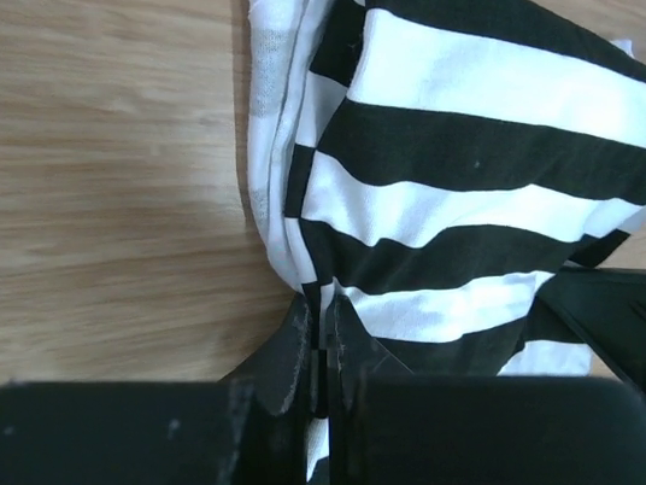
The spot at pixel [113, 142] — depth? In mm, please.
108 mm.
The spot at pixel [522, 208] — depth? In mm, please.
149 mm.
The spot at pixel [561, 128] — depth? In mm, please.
133 mm.
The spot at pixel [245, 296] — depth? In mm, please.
141 mm.
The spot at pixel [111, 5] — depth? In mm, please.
98 mm.
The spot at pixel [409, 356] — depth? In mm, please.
149 mm.
